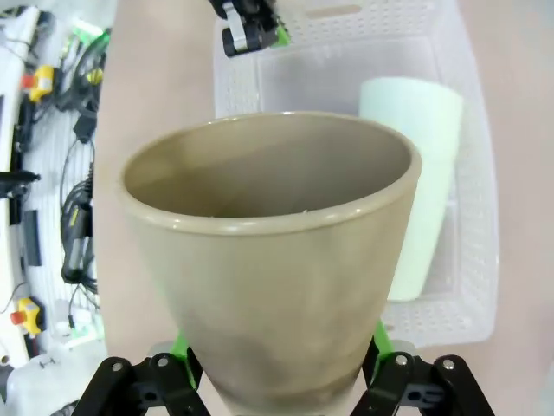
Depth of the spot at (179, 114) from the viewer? Roughly 346 millimetres from the viewpoint.
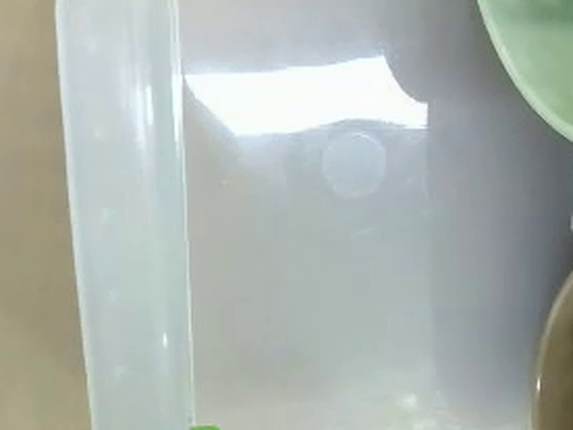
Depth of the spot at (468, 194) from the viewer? Roughly 209 millimetres from the viewpoint.
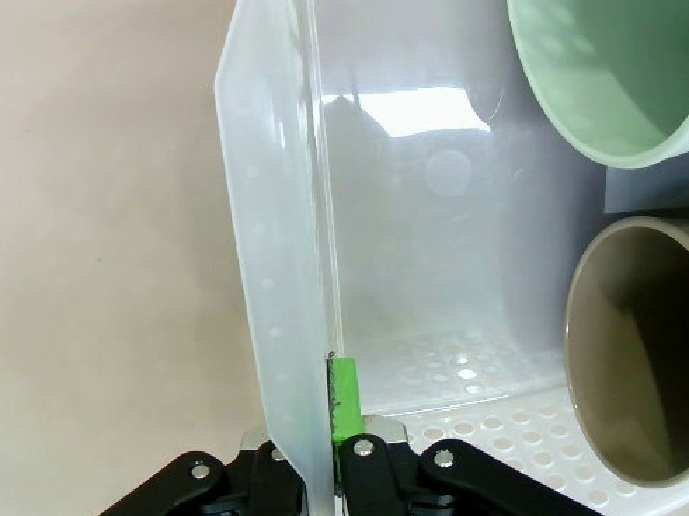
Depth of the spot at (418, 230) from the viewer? Roughly 181 millimetres from the viewpoint.
